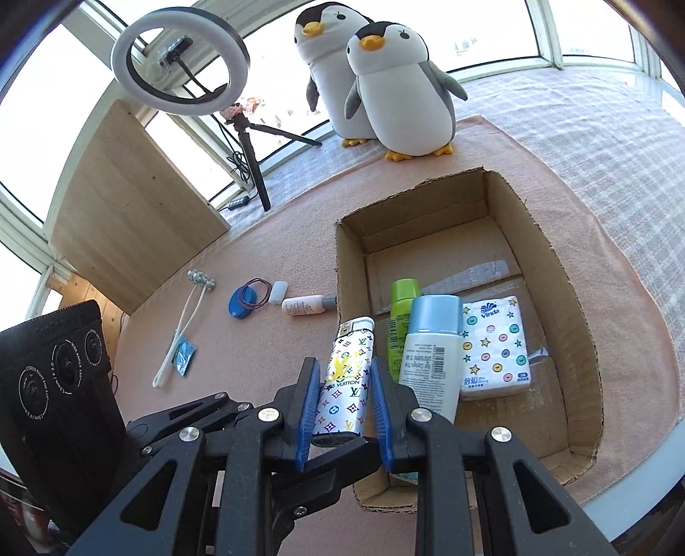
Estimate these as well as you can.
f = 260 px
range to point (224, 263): 46.4 cm
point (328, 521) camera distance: 18.7 cm
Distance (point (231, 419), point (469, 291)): 21.5 cm
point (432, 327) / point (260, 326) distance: 23.7 cm
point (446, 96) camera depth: 25.8 cm
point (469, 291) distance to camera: 22.5 cm
